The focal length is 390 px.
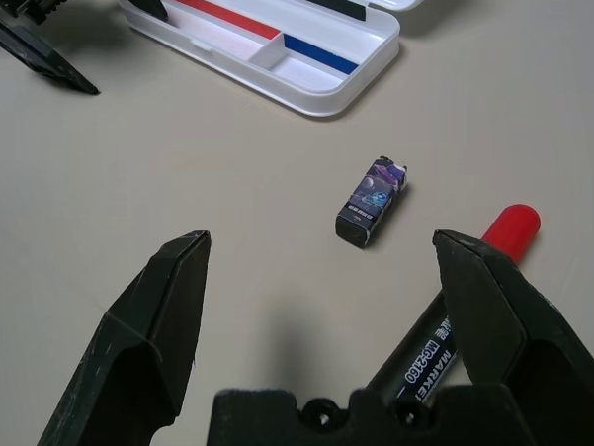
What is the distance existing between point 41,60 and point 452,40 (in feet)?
0.838

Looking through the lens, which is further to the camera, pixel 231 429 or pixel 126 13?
pixel 126 13

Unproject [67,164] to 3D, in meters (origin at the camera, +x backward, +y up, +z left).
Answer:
(-0.213, 0.032, 0.128)

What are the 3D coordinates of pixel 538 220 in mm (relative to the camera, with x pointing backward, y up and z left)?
(-162, 1, -100)

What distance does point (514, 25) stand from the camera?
0.788ft

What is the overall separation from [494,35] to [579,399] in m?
0.234

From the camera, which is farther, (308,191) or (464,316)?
(308,191)

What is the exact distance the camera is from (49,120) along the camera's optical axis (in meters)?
0.234

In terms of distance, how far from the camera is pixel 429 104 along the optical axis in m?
0.213

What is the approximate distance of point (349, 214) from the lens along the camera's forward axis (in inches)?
6.51

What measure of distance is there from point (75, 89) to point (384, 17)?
20.0 centimetres

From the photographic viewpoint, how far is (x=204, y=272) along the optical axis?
0.375 feet

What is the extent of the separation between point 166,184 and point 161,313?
13.0cm

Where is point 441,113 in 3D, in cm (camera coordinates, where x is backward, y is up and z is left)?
(-20.9, 5.9, -7.7)

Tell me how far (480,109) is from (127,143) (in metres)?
0.194

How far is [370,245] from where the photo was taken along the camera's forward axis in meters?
0.173

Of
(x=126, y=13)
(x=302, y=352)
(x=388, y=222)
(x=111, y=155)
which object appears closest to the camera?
(x=302, y=352)

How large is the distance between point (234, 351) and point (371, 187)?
0.089 m

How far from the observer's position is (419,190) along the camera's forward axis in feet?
0.608

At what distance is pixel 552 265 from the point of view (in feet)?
0.524

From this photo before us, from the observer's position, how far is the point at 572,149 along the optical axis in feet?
0.619

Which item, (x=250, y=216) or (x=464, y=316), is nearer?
(x=464, y=316)

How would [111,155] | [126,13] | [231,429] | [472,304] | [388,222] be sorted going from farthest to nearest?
[126,13], [111,155], [388,222], [472,304], [231,429]
